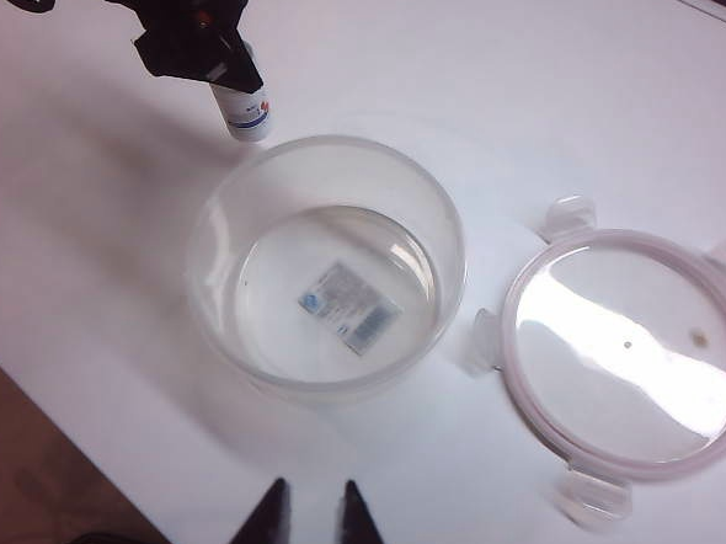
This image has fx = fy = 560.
[INFO] camera-to-point at (420,95) distance: 43.5 centimeters.
[INFO] est. distance the point at (420,95) to the point at (33,65): 32.6 centimeters.
[INFO] the point at (718,168) distance to camera: 39.3 centimeters.
[INFO] camera depth of the point at (466,355): 35.3 centimeters.
[INFO] range to the point at (94,6): 49.5 centimeters.
[INFO] distance camera to the point at (255,227): 38.9 centimeters.
[INFO] depth of the point at (33,65): 47.2 centimeters.
